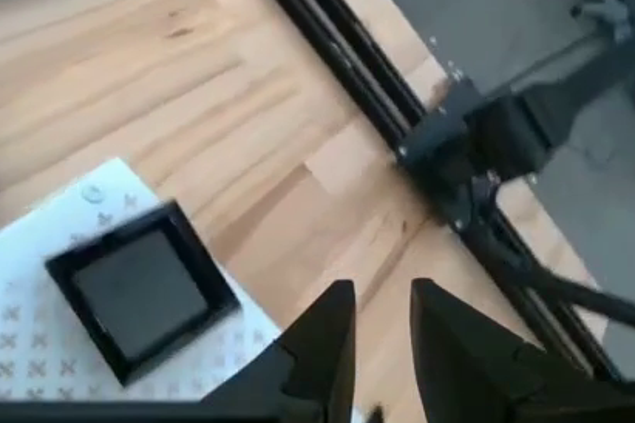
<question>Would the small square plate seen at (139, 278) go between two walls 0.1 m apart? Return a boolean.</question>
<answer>True</answer>
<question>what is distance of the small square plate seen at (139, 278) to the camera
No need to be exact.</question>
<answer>23 cm.</answer>
